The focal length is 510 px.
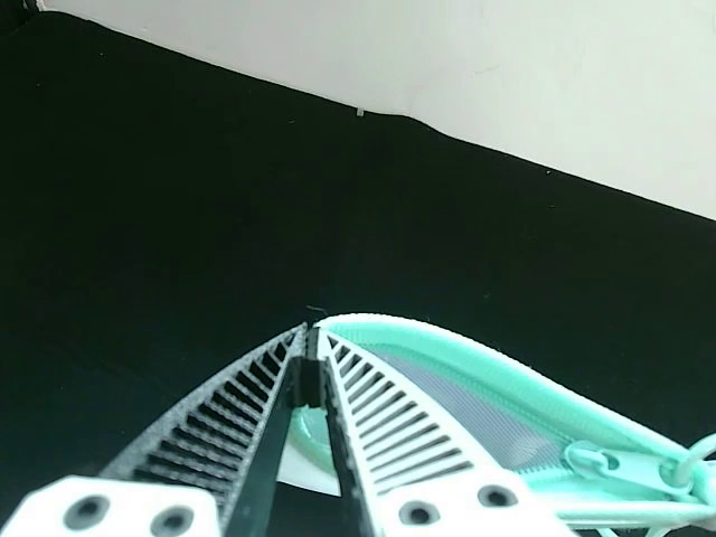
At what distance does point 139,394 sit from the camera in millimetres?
283

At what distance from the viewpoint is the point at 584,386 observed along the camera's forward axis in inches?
11.39

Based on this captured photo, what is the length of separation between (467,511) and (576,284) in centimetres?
26.7

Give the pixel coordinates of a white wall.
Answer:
(503, 79)

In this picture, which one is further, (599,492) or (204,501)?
(599,492)

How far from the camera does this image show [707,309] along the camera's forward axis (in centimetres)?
30.7

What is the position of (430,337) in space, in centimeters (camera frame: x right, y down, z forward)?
(2.7, 2.5, 16.7)

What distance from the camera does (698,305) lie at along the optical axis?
307mm

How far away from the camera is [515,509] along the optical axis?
7.4 cm

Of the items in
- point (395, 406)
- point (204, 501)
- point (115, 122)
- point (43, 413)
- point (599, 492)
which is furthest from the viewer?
point (115, 122)

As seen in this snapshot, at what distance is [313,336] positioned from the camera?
0.134m

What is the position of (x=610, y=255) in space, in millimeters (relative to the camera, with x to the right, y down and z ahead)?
(164, -4, 319)

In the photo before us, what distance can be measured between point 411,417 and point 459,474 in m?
0.018

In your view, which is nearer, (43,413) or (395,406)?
(395,406)

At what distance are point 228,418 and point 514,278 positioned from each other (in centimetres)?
24.6

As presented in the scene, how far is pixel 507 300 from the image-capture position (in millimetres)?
305

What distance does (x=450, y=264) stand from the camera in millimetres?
315

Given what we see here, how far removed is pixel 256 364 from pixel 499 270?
0.739 feet
